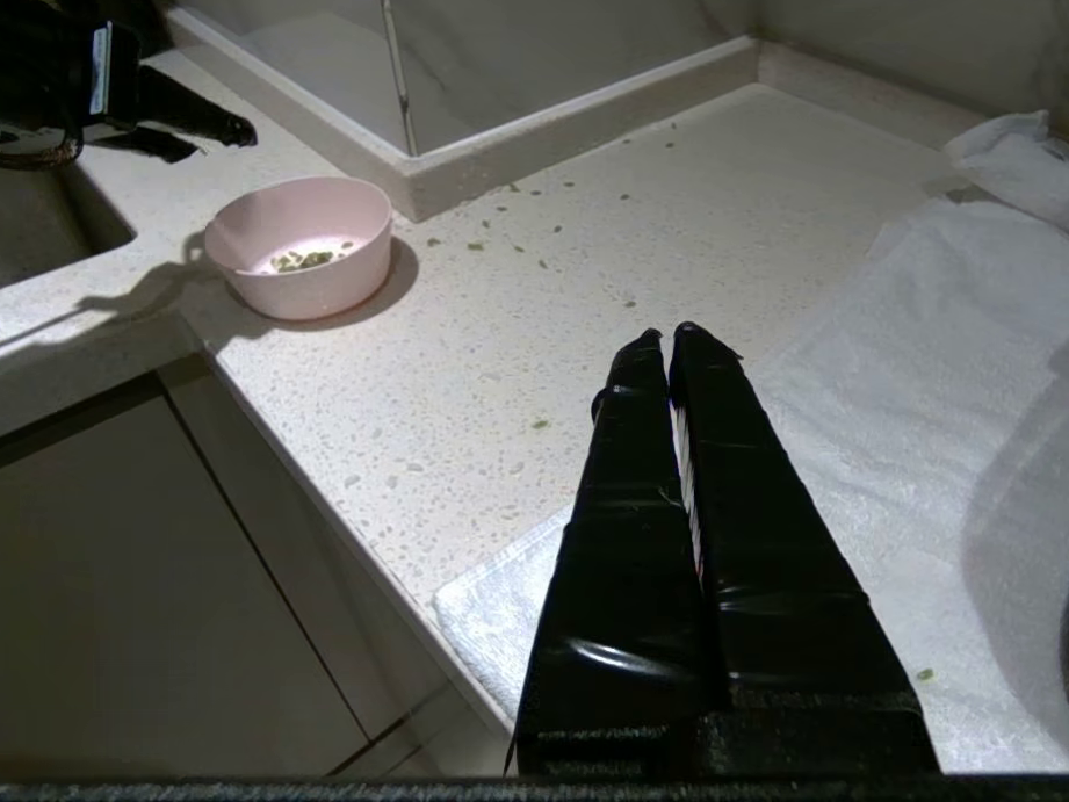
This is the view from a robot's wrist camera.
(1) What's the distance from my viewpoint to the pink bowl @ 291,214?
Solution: Approximately 54.4 cm.
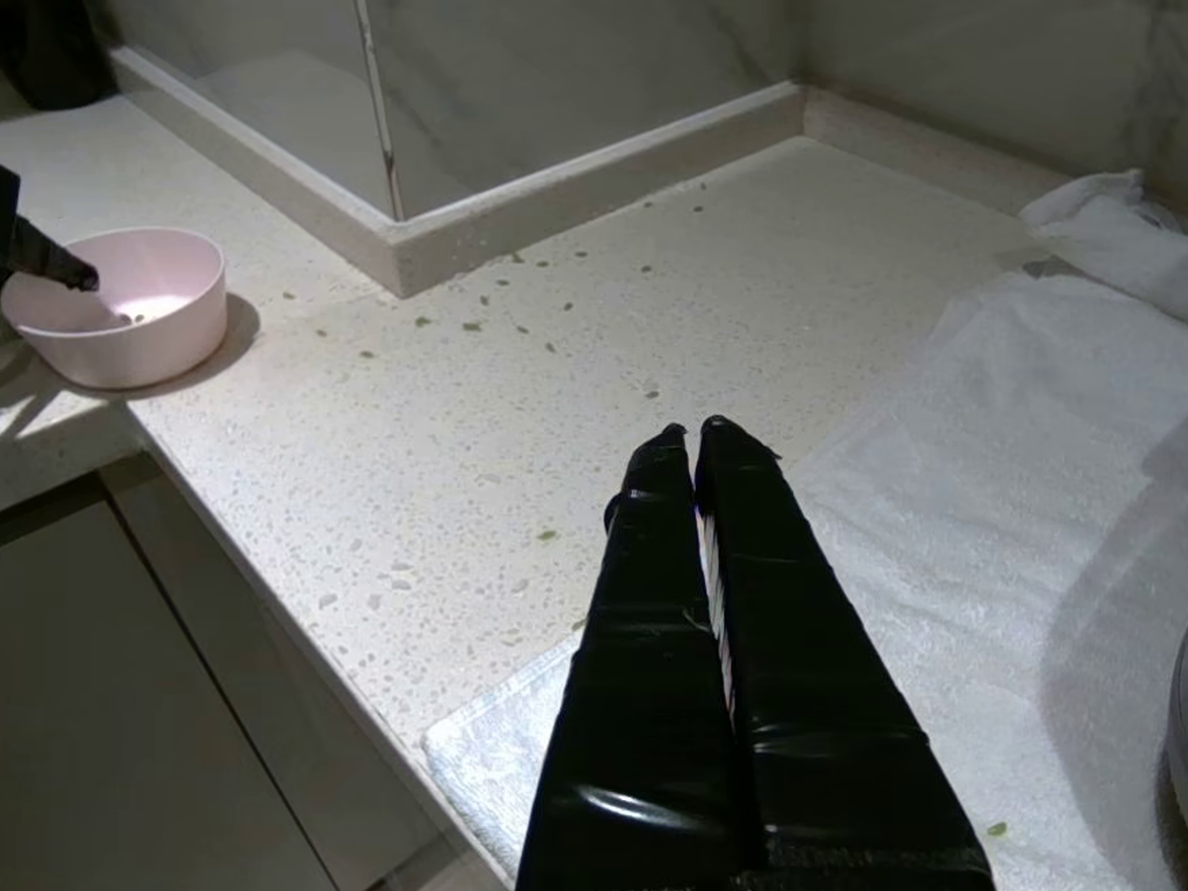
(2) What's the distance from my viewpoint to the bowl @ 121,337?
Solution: Approximately 47.3 cm.
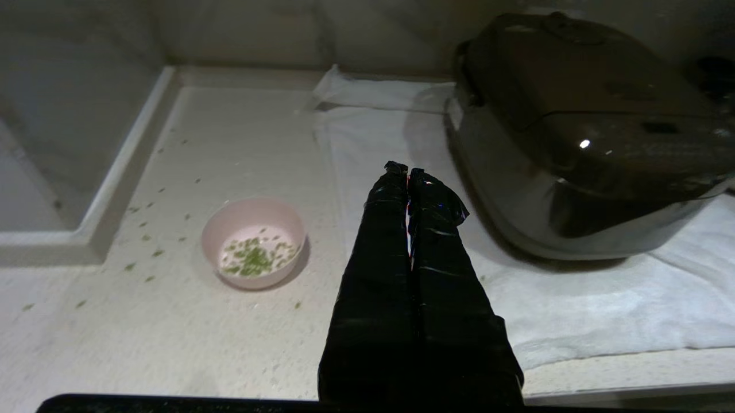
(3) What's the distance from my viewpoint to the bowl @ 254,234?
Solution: Approximately 49.5 cm.
